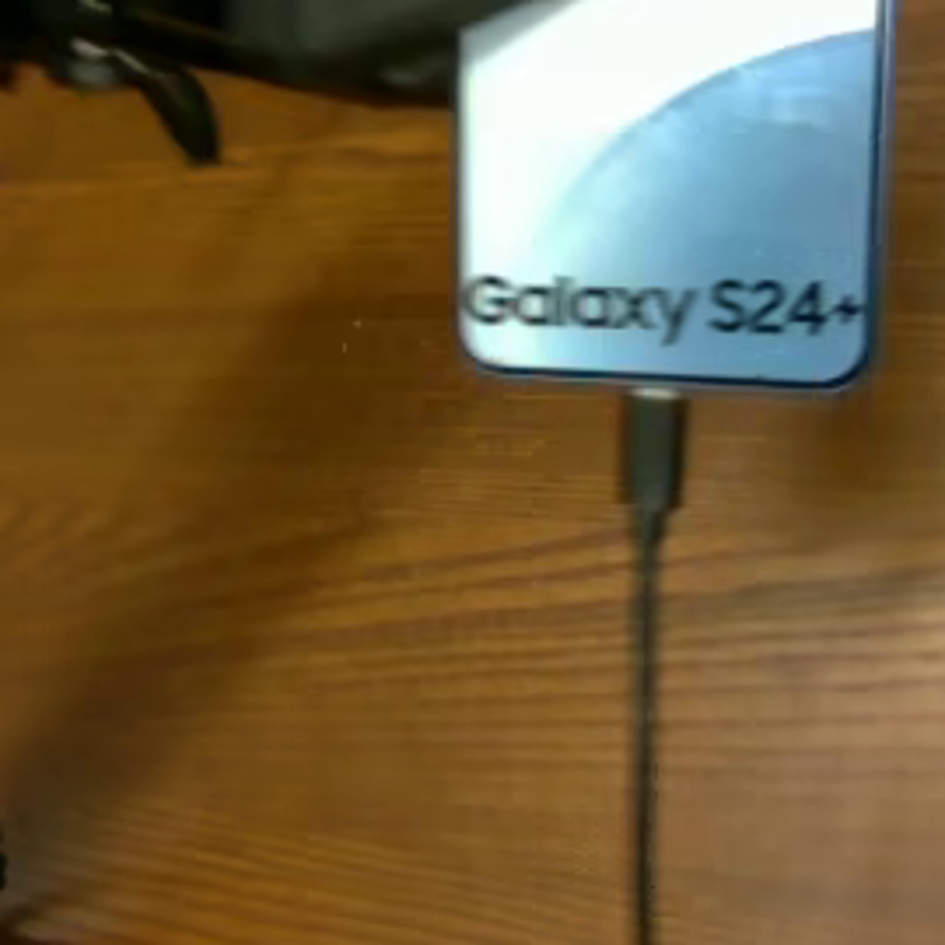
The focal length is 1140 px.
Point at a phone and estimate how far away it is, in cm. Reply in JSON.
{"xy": [677, 89], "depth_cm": 18.4}
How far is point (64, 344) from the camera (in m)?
0.535
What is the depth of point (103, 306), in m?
0.530
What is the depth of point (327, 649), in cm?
44.2
